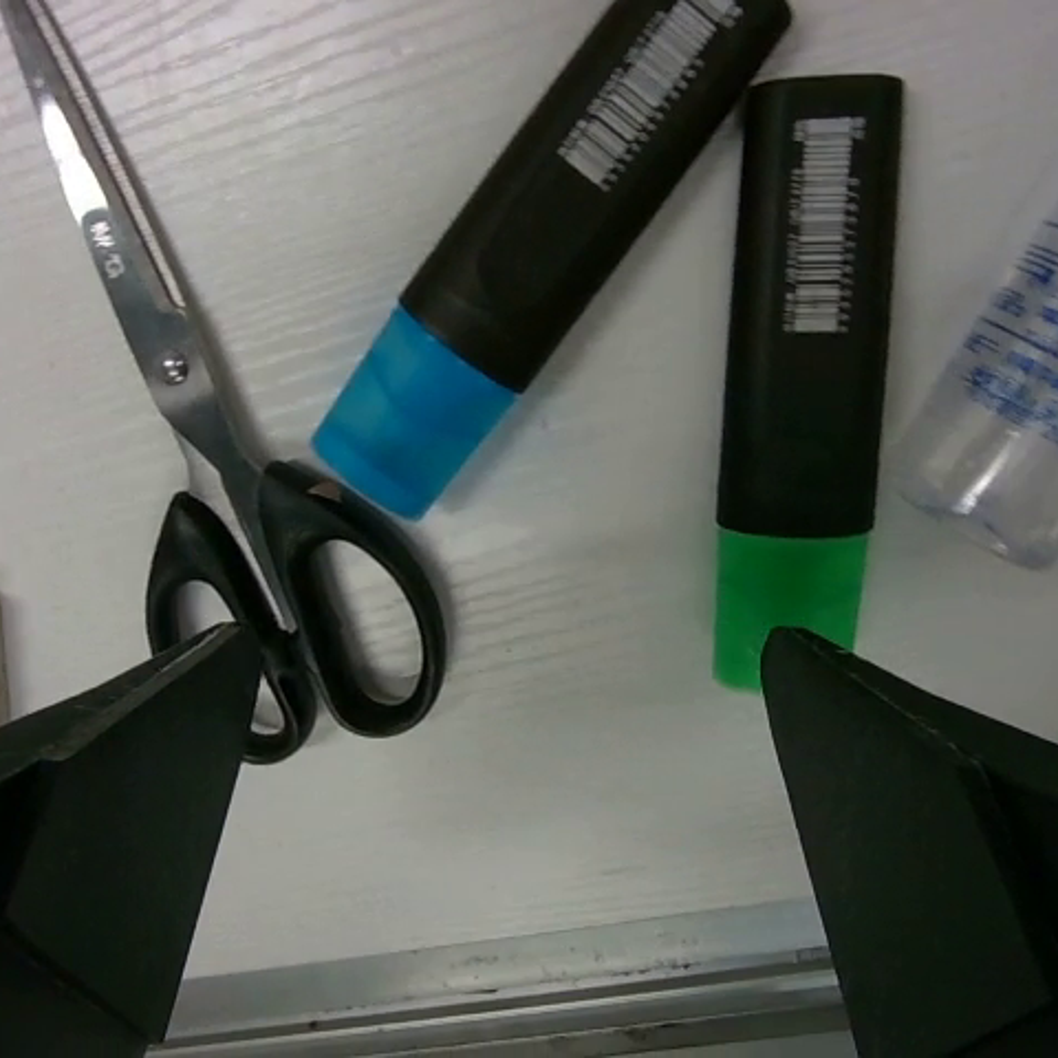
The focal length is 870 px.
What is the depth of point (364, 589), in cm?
17.7
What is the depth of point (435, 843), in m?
0.20
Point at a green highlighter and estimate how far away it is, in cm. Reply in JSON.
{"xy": [810, 336], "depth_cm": 13.5}
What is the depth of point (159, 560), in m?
0.18
